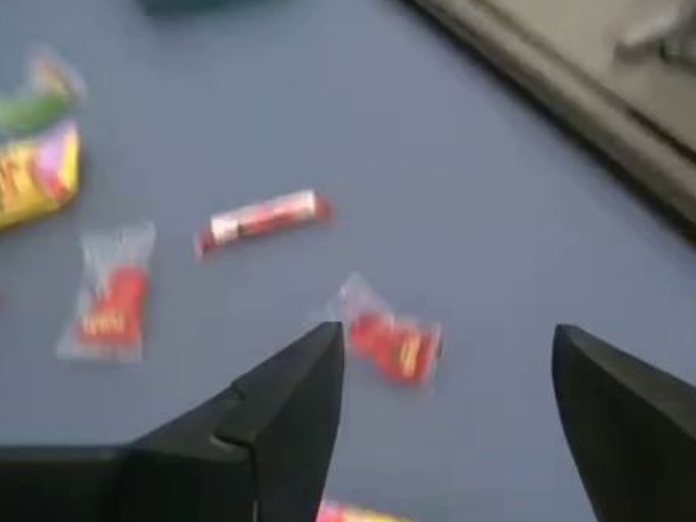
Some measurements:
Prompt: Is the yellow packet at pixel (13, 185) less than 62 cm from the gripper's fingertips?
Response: yes

